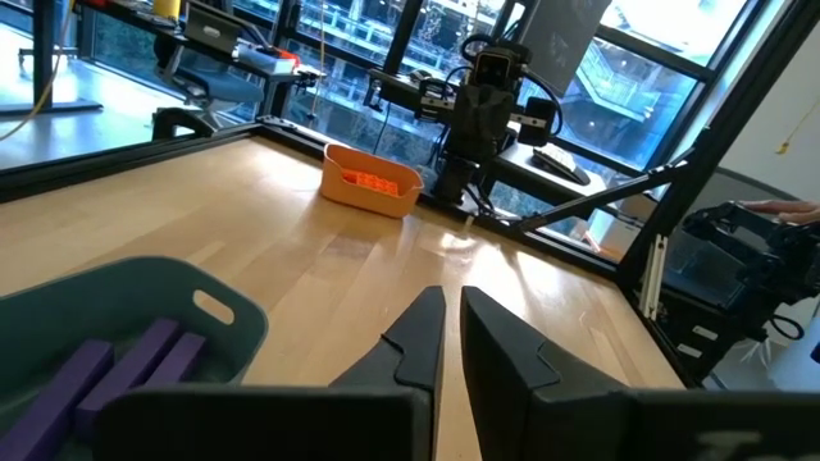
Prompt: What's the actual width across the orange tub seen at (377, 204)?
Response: 14.1 centimetres

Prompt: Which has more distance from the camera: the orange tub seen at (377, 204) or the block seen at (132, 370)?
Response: the orange tub

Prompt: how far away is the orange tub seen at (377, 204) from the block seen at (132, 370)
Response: 41.8 centimetres

